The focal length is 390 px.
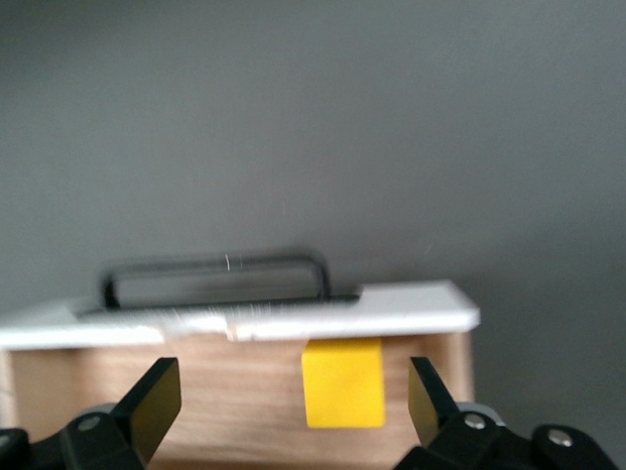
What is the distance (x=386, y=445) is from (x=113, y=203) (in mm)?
367

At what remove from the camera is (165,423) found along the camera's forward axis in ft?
0.45

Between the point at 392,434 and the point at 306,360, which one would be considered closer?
the point at 306,360

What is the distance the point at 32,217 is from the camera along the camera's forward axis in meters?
0.44

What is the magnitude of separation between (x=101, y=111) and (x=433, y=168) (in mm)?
359

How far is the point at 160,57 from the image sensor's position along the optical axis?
1.337ft

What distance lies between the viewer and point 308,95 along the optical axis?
39.3cm

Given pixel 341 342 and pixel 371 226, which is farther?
pixel 371 226

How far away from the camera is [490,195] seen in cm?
38.2

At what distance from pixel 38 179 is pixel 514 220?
1.689 ft

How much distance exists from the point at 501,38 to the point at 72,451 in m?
0.43

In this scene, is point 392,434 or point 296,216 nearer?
point 392,434

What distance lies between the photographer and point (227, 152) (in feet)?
1.34

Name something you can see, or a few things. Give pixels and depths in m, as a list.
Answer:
- block (343,382): 0.271 m

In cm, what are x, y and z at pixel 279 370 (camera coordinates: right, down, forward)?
(-2.8, 11.3, 32.4)

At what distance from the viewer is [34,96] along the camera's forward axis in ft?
1.41

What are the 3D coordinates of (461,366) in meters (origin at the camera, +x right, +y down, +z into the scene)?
(0.095, 0.084, 0.248)

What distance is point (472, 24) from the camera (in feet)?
1.21
